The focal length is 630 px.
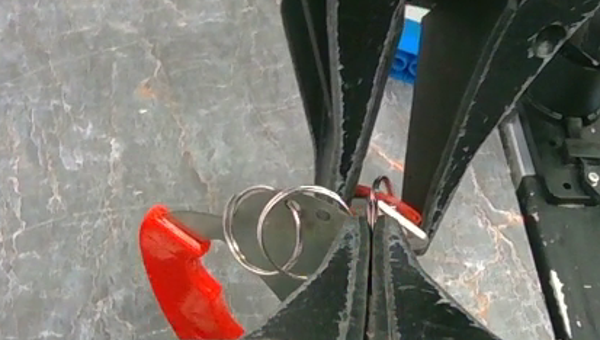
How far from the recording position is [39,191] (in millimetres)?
424

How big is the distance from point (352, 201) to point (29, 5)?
1.504ft

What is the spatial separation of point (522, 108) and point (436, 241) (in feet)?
0.462

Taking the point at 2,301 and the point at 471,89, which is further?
the point at 2,301

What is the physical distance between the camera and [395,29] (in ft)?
0.464

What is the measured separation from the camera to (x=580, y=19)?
0.449 feet

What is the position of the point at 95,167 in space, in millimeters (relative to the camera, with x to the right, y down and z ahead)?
(-133, -2, 437)

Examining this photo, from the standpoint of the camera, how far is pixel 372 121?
0.520ft

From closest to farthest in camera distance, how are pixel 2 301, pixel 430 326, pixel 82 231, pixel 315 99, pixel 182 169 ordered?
pixel 430 326 < pixel 315 99 < pixel 2 301 < pixel 82 231 < pixel 182 169

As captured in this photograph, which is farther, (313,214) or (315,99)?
(315,99)

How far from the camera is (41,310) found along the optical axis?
37.4 centimetres

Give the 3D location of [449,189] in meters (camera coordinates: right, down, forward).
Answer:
(0.042, 0.005, 0.171)

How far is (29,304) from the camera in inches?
14.80

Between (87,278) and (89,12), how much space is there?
0.816ft

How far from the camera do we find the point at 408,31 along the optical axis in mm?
476

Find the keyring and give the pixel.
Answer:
(275,227)

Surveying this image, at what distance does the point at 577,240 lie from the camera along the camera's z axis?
40.6 centimetres

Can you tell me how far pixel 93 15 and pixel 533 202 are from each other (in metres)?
0.378
